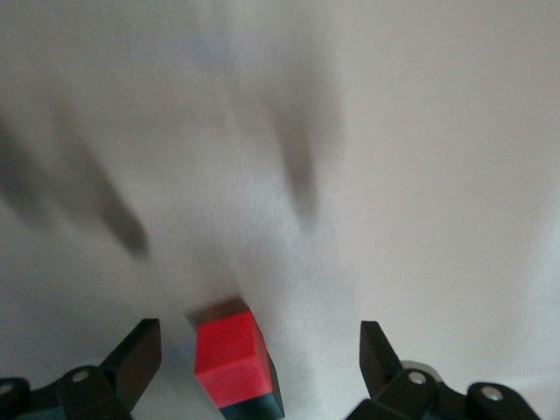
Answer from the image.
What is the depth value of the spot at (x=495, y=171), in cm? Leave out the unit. 19.2
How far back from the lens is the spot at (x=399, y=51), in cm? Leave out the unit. 14.9
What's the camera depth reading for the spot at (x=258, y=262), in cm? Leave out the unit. 19.5
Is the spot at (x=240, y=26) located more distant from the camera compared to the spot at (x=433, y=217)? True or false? false
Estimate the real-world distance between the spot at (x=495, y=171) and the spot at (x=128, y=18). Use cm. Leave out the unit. 19.8
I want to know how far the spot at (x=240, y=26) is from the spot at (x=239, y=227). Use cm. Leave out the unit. 9.5
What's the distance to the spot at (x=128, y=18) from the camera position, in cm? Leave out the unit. 12.6
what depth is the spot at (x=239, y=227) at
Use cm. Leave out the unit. 18.1
